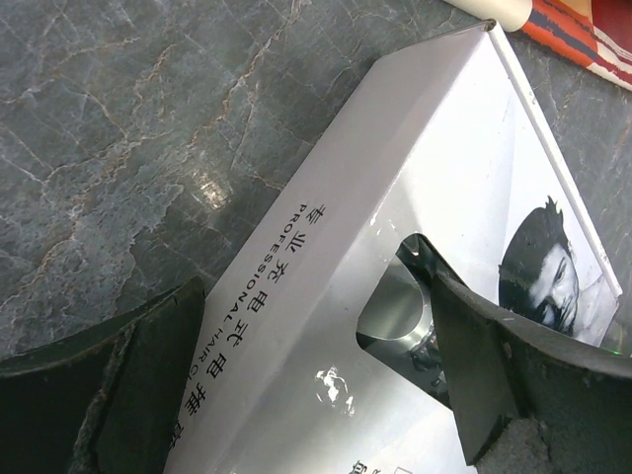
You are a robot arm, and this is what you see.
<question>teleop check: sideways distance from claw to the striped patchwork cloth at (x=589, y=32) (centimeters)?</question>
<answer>18.3 centimeters right</answer>
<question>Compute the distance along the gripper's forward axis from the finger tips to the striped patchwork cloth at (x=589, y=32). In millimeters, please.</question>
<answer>191 millimeters</answer>
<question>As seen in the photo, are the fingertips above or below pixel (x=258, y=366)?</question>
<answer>above</answer>
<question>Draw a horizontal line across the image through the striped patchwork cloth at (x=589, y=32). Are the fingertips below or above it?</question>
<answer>below</answer>
